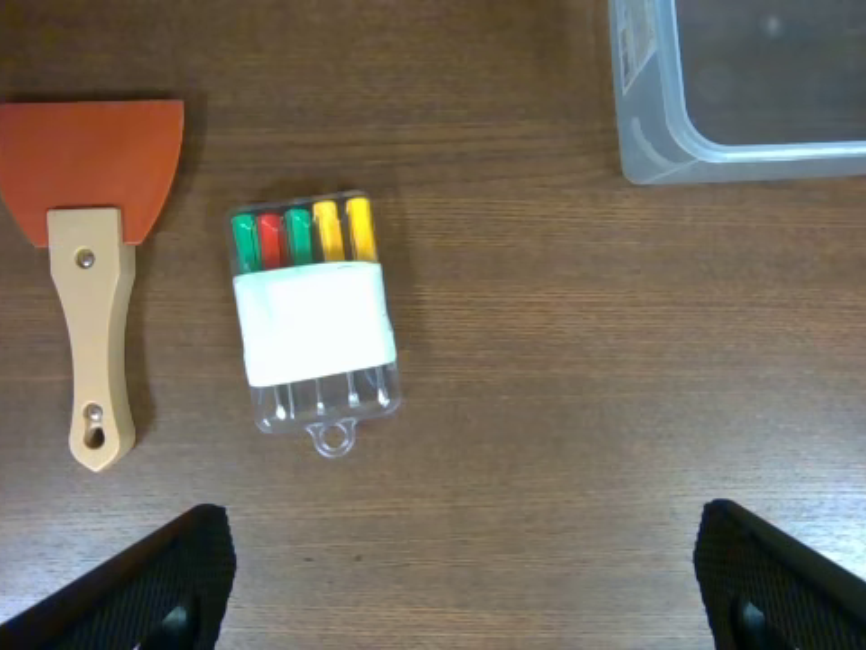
How must the matt orange blade at (83,154) translate in the camera frame (left/right, up/down, forward/back) to arrive where the wooden handle at (92,259) is? A rough figure will do.
Right: 0 inches, down: 2 inches, forward: 0 inches
Which way do you shift the gripper sideways to narrow the gap between it and the container at (305,251)?
Left
Assess: does a 20 inches forward motion of the gripper leave the fingertips short of the container at (305,251)? Yes or no?
No
